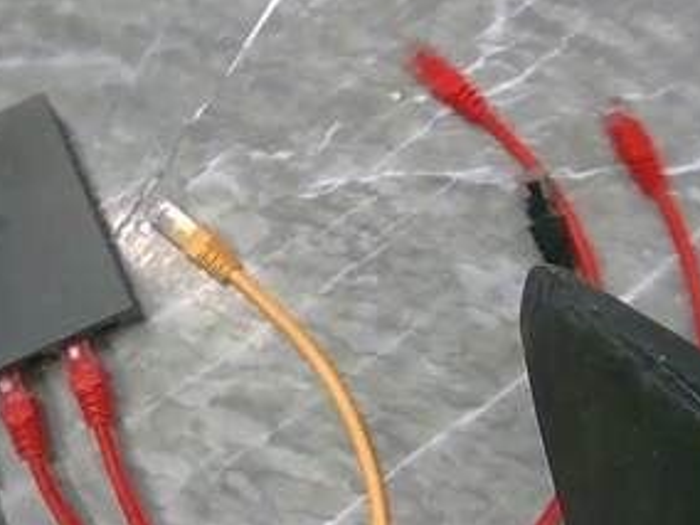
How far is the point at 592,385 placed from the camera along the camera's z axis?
12.3cm

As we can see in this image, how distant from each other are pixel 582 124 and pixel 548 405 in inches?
11.59

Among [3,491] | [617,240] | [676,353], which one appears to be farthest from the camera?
[617,240]

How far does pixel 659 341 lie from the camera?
0.12m

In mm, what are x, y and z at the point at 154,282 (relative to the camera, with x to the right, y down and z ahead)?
(-81, 8, 399)

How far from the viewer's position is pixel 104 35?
0.42 meters

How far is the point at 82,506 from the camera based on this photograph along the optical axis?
14.94 inches

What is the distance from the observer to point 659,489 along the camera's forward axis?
0.10 m

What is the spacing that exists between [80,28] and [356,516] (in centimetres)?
24.0

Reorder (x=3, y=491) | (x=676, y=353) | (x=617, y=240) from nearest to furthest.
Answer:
(x=676, y=353)
(x=3, y=491)
(x=617, y=240)

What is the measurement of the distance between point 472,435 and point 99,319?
0.15 metres

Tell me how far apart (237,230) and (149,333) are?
5.6 centimetres

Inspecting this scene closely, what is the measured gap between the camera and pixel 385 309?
0.40 m

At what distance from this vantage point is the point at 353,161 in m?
0.41

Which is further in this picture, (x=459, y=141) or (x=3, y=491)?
(x=459, y=141)

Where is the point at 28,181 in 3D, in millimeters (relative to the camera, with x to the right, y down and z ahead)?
(-129, -33, 381)

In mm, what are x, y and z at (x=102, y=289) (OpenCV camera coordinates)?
(-96, 10, 372)

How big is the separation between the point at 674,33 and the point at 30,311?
297 mm

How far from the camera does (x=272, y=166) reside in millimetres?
411

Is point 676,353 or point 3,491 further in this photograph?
point 3,491

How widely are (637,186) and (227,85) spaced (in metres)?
0.18

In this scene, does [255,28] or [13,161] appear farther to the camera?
[255,28]

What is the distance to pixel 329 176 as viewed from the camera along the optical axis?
0.41m
